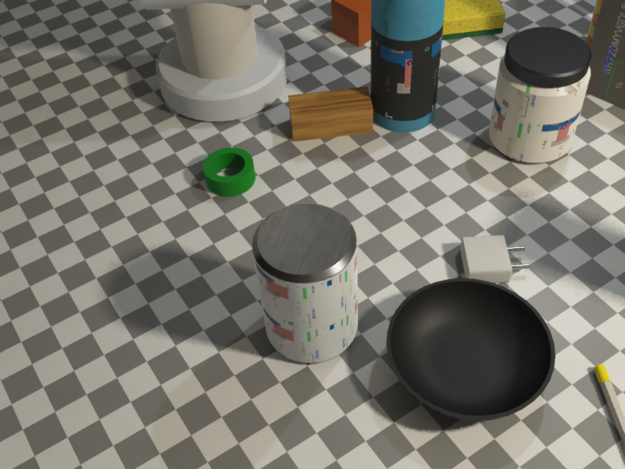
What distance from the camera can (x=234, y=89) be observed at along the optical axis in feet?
2.542

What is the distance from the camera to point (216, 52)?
76.3 centimetres

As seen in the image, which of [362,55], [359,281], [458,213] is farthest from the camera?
[362,55]

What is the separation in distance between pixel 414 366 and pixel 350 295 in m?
0.080

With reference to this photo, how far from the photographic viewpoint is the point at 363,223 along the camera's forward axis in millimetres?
695

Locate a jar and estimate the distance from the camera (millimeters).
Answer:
[539, 94], 668 millimeters

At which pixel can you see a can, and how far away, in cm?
(308,281), 52.0 cm

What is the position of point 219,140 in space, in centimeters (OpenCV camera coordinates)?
(-9.4, -9.5, 77.8)

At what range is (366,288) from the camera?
647mm

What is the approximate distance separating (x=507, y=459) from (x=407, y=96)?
352 mm

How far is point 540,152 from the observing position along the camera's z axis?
0.716 metres

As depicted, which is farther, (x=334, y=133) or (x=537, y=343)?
(x=334, y=133)

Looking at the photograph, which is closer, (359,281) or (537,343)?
(537,343)

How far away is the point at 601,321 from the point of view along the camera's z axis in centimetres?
61.4

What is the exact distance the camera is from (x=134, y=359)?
2.010ft

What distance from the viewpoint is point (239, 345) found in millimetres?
616

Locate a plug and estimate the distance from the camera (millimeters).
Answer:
(488, 258), 639 millimeters

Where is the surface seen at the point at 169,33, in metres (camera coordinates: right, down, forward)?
(-0.167, -0.236, 0.906)

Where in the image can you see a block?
(330, 113)

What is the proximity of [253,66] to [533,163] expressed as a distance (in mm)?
299

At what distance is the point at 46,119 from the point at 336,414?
46.0 cm
